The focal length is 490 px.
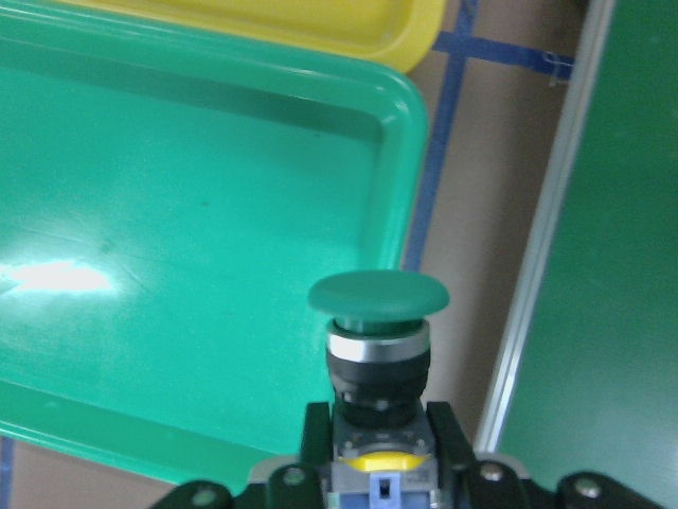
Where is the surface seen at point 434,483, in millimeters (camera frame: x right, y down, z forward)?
(23, 57, 123)

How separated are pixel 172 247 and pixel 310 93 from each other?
0.119 metres

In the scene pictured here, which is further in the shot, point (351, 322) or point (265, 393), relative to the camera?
point (265, 393)

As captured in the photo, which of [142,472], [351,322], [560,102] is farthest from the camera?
[142,472]

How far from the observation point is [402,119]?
0.770ft

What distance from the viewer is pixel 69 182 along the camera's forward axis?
286mm

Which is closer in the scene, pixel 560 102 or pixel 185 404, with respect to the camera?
pixel 560 102

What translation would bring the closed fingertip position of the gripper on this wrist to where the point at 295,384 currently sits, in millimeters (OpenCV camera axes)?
(-39, 19, 133)

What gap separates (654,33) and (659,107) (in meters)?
0.027

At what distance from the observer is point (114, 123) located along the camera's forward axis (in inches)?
10.86

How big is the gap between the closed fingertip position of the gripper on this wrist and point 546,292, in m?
0.093

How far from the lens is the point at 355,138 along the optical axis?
0.857ft

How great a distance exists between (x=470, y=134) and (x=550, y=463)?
0.163 meters

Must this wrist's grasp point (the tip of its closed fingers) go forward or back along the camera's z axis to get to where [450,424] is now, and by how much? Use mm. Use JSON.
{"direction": "back", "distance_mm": 21}

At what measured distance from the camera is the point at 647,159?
0.187 meters

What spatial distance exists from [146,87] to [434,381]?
231mm

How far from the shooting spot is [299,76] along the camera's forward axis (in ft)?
0.784

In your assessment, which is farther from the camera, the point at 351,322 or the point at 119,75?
the point at 119,75

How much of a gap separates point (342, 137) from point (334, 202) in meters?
0.035

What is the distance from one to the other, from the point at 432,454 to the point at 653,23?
0.172m

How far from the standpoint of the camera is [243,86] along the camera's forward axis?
0.260 meters

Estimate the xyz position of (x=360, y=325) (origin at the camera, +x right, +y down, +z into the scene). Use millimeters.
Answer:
(5, 18, 129)

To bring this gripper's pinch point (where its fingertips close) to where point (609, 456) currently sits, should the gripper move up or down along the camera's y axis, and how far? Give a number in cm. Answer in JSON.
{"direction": "down", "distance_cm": 2.8}

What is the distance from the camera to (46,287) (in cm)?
30.0

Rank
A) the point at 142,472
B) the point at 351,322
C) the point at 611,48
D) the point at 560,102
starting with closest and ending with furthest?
the point at 351,322, the point at 611,48, the point at 560,102, the point at 142,472

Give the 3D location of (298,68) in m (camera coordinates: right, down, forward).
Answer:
(-0.021, -0.089, 0.235)

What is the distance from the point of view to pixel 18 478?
32.9 cm
